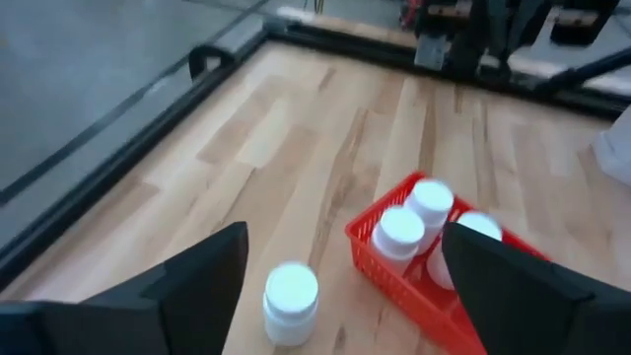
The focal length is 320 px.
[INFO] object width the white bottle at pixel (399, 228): 36 mm
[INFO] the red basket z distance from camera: 235 mm
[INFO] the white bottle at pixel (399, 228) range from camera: 253 mm
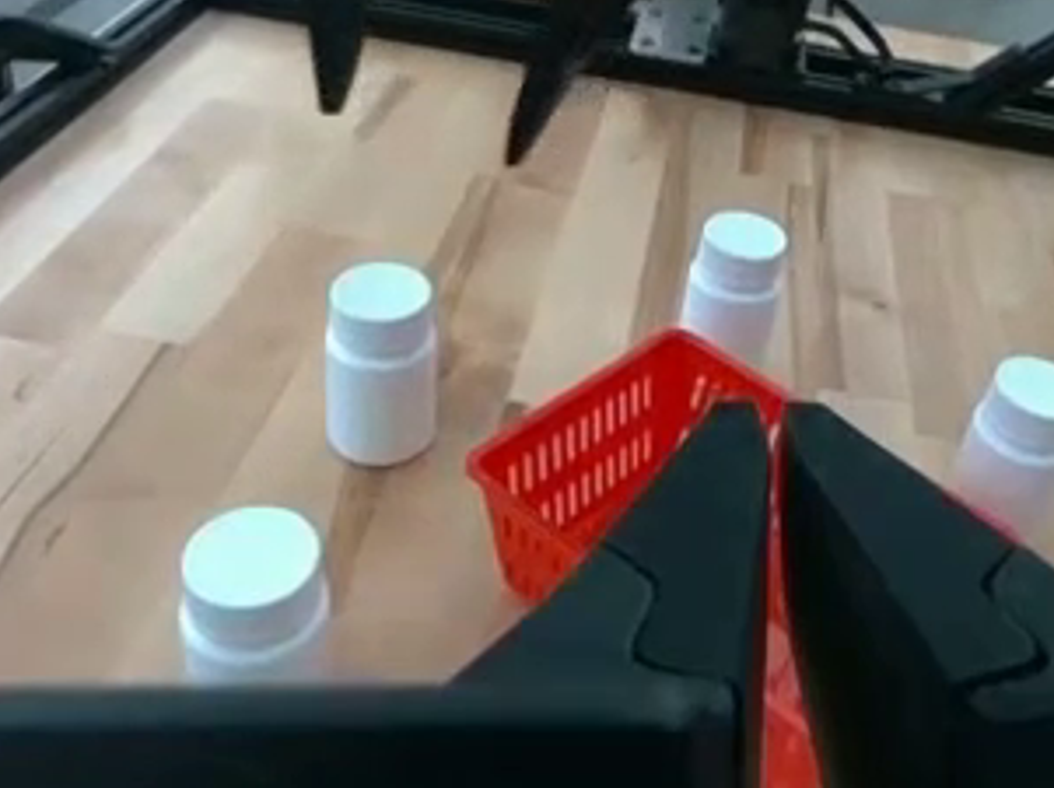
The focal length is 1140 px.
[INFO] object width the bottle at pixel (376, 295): 39 mm
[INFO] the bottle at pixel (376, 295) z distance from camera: 406 mm
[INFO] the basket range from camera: 402 mm
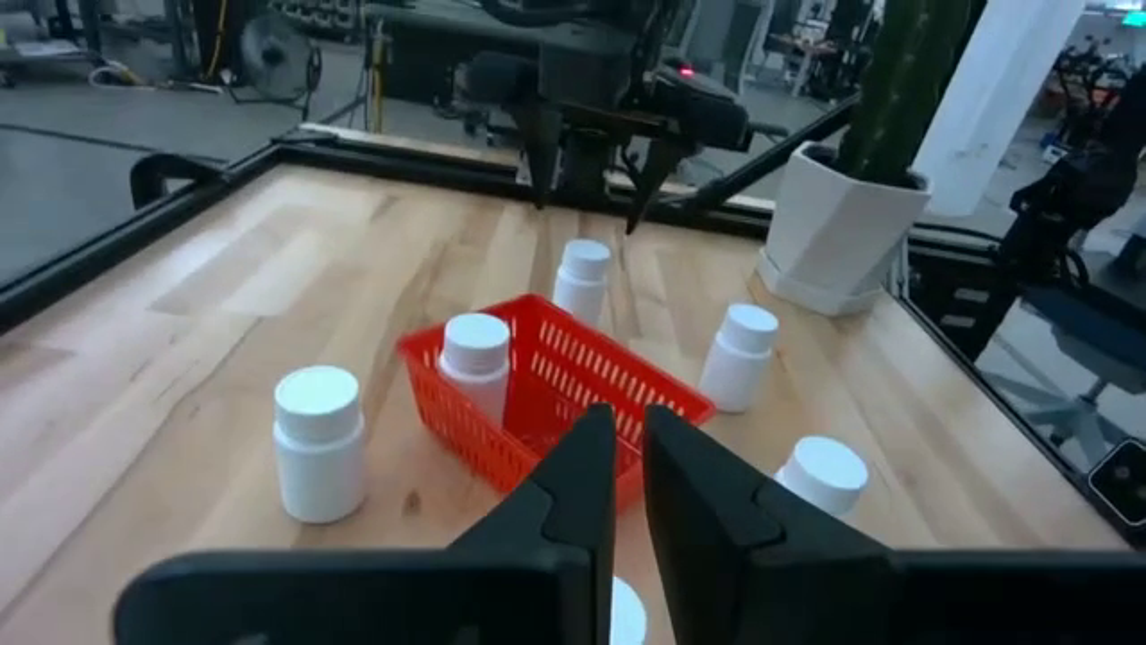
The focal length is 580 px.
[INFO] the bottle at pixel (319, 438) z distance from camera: 255 mm
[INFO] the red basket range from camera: 385 mm
